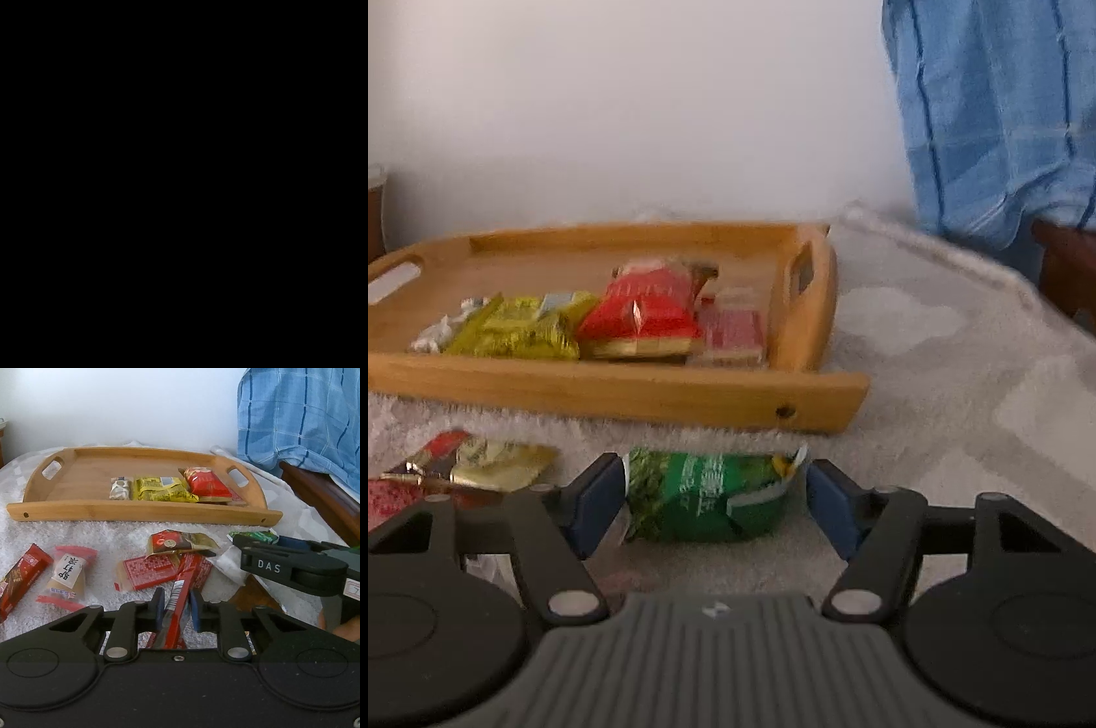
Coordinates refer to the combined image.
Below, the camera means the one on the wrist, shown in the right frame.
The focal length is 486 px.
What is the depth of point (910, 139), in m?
0.52
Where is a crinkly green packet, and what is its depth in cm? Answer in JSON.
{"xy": [707, 495], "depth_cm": 14.5}
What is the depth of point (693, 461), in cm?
15.9
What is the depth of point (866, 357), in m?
0.25
